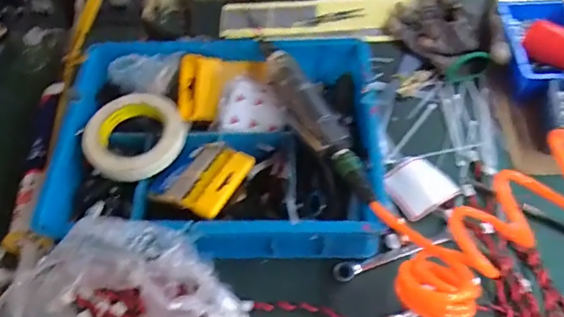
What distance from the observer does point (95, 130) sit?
553 millimetres

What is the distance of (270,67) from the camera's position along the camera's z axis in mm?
579

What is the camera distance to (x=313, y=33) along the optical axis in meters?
0.728

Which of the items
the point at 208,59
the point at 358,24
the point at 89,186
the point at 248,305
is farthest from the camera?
the point at 358,24

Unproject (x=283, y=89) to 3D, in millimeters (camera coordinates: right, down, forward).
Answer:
(1, -84, 567)

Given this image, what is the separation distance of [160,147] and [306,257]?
213 mm

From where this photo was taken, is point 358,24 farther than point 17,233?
Yes

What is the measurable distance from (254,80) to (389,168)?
207 millimetres

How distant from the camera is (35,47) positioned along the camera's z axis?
78.3cm

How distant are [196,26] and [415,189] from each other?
0.433 metres

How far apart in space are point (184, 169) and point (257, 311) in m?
0.182

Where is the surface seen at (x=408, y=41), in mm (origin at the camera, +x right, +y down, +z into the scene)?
(193, -179, 711)

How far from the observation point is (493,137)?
0.618 m

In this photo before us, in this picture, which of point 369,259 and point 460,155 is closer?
point 369,259

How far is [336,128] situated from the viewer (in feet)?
1.735

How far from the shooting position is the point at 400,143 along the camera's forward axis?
0.622 m

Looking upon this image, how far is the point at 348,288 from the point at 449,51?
0.384 m

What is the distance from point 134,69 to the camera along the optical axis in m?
0.613

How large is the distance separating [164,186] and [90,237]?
0.131m

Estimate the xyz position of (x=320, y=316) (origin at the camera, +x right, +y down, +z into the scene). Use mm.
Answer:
(42, 170, 502)

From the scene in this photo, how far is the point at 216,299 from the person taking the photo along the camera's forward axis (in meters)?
0.468

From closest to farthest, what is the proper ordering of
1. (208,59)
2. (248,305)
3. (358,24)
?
1. (248,305)
2. (208,59)
3. (358,24)

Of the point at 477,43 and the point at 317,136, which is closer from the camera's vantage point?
the point at 317,136
